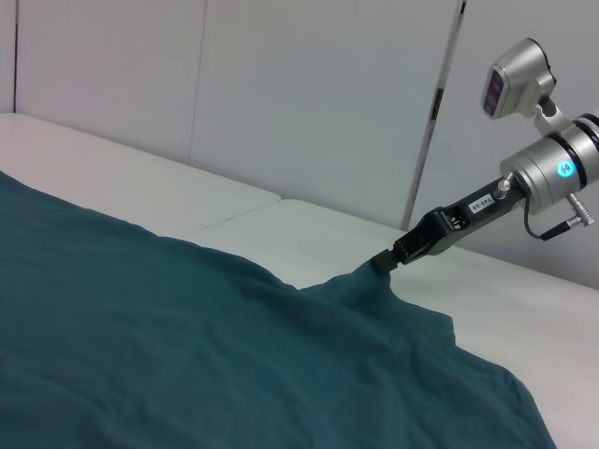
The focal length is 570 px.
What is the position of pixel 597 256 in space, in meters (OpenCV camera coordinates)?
(0.382, 0.036, 0.723)

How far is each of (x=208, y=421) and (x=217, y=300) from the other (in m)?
0.16

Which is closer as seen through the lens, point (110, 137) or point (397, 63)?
point (397, 63)

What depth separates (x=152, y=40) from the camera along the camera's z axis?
0.92m

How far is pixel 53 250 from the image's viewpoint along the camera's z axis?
53.4cm

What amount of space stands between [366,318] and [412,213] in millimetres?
343

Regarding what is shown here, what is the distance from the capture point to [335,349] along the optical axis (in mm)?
448

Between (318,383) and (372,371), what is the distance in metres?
0.05

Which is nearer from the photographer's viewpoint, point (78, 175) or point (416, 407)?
point (416, 407)

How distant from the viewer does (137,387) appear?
14.23 inches

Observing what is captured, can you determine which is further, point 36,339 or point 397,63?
point 397,63

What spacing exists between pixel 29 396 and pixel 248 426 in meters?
0.13

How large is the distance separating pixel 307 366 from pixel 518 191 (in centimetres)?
24.0

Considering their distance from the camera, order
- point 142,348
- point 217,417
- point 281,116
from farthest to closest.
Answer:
point 281,116 > point 142,348 > point 217,417

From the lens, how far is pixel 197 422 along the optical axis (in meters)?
0.34

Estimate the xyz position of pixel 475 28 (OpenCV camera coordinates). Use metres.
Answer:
(0.226, -0.248, 0.714)

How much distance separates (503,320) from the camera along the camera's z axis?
573mm

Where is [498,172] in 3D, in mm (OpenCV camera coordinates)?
(266, -72, 745)

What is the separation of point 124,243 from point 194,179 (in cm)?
30.6

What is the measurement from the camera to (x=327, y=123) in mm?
825

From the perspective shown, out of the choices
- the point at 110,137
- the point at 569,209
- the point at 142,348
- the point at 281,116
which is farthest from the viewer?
the point at 110,137

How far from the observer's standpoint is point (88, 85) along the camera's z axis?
3.248ft

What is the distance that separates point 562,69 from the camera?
2.251 ft
